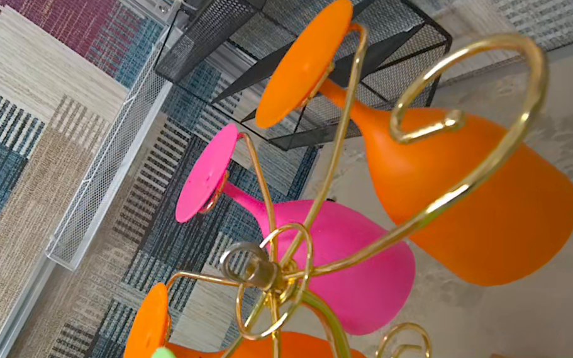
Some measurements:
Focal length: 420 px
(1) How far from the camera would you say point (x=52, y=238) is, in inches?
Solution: 27.9 in
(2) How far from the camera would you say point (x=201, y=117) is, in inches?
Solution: 34.9 in
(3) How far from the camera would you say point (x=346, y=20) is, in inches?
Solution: 8.9 in
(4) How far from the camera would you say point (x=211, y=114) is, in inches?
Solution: 35.4 in
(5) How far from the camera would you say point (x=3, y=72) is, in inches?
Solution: 27.0 in
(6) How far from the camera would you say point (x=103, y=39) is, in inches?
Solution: 31.1 in
